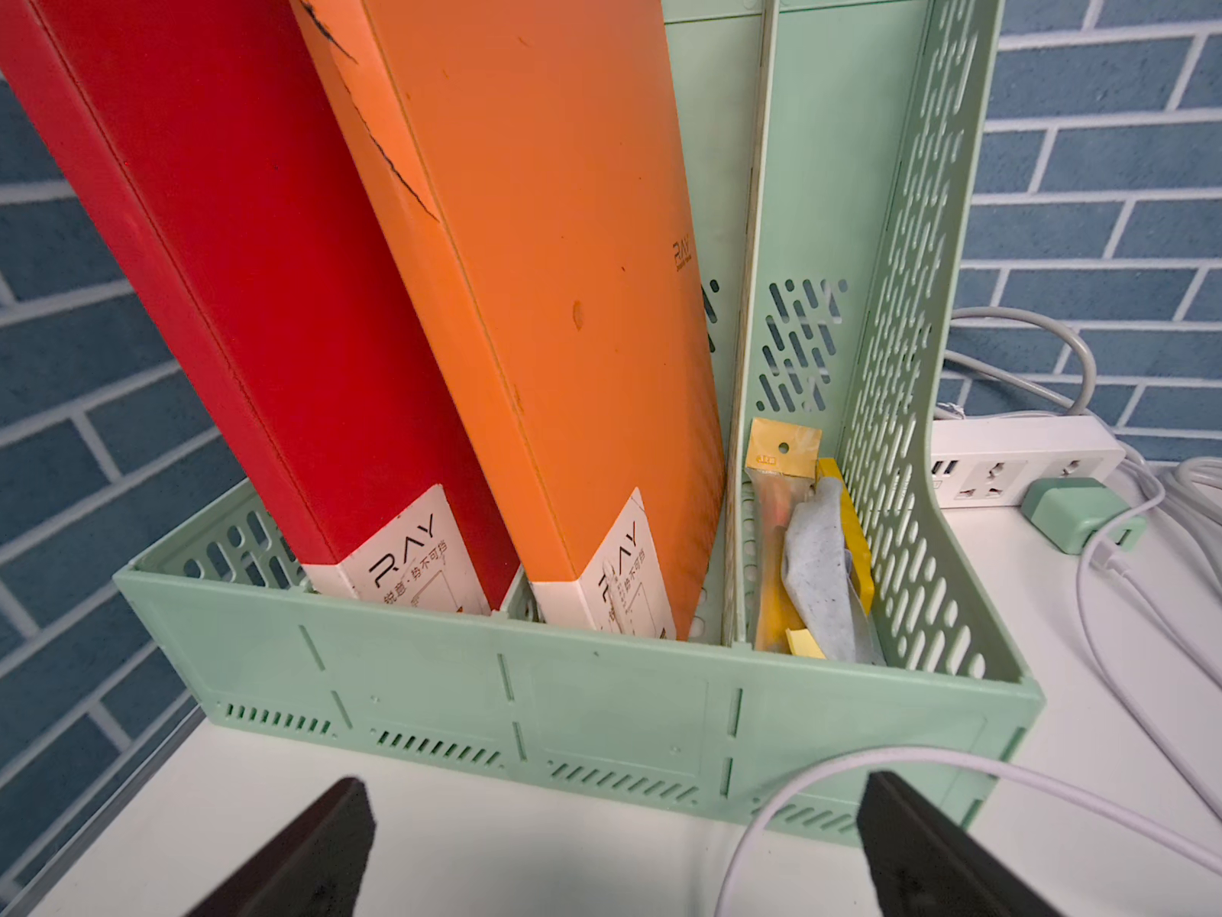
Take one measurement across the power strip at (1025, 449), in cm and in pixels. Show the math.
Real size ≈ 4.5 cm
Opposite edges: (1024, 417), (1028, 488)
Size in the image = √((1028 - 1024)² + (488 - 417)²) = 71 px
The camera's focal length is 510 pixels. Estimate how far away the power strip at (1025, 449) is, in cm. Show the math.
Distance = focal length · real size / size in the image = 510 · 4.5 / 71 = 32.3 cm
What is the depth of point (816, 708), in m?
0.159
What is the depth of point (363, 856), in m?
0.084
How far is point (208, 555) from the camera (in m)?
0.237
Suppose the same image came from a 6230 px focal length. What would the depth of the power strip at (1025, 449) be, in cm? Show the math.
Distance = focal length · real size / size in the image = 6230 · 4.5 / 71 = 394.9 cm
